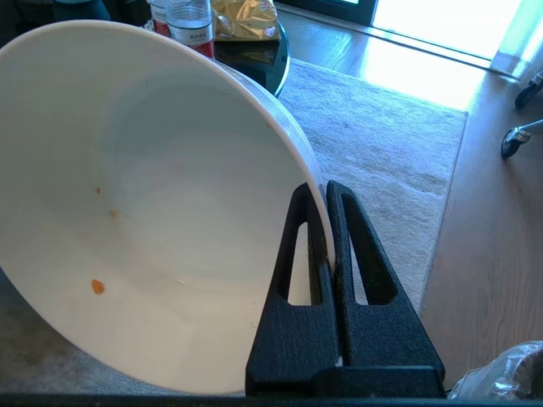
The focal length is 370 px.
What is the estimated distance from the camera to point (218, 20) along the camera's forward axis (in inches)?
28.28

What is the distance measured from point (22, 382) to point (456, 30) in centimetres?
205.6

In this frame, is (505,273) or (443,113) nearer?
(505,273)

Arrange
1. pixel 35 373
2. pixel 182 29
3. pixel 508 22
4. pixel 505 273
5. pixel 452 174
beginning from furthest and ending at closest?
1. pixel 508 22
2. pixel 452 174
3. pixel 505 273
4. pixel 35 373
5. pixel 182 29

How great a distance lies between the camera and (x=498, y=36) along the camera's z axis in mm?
1609

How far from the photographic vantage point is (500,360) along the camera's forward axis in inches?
19.09

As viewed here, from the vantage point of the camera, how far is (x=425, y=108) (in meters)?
1.371

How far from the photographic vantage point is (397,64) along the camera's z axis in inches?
62.48

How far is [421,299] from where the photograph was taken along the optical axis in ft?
2.803

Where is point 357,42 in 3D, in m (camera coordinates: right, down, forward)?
(0.412, -0.767, 1.711)

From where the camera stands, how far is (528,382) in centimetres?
46.3

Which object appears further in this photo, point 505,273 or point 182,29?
point 505,273

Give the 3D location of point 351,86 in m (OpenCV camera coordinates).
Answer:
(0.326, -0.473, 1.460)

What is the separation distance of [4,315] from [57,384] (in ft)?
0.696

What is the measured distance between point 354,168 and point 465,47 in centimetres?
108.7

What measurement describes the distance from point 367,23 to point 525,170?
1.084m

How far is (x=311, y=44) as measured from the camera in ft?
5.526
